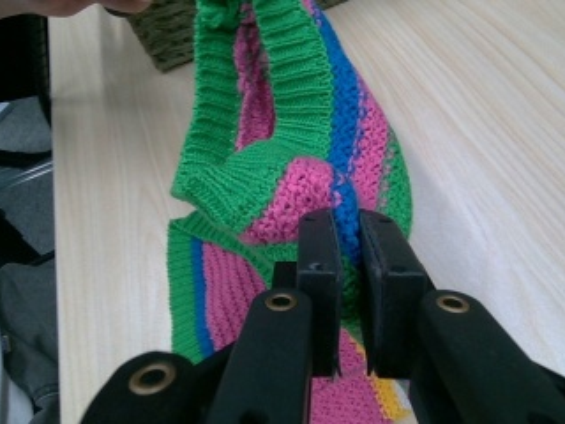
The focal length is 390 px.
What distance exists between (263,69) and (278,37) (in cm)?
2.3

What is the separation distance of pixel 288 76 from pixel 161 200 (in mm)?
165

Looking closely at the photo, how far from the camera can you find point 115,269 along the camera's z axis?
259 mm

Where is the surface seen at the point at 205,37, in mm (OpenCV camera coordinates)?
(-33, -76, 169)

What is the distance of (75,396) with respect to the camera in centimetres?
22.2

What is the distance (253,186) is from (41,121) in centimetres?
165.2

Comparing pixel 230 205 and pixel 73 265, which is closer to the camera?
pixel 230 205

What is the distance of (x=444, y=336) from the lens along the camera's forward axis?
0.195 feet

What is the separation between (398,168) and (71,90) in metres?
0.345

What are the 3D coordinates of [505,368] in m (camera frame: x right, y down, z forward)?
(0.031, 0.022, 0.051)

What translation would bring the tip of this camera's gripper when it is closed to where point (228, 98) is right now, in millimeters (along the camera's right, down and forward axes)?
(-40, -59, 67)

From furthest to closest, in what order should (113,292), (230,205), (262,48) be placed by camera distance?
(113,292), (262,48), (230,205)

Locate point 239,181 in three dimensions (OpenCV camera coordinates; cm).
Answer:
(-1.5, -1.1, 13.2)

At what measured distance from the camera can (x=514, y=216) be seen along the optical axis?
21.3 centimetres

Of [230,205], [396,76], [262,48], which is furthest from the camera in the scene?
[396,76]

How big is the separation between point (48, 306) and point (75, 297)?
0.137m

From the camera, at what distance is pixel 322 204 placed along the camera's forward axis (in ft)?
0.377

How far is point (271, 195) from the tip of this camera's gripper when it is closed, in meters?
0.024

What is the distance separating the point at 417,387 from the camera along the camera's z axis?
0.071 m

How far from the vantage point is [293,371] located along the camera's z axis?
0.053m

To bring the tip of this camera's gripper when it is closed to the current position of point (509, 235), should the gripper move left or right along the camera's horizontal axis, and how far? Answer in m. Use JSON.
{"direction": "right", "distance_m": 0.112}

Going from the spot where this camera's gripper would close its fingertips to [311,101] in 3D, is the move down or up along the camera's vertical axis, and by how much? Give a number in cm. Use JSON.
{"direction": "up", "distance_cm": 4.9}

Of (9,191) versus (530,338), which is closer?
(530,338)

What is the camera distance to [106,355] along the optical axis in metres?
0.229

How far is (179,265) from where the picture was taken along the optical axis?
242 mm
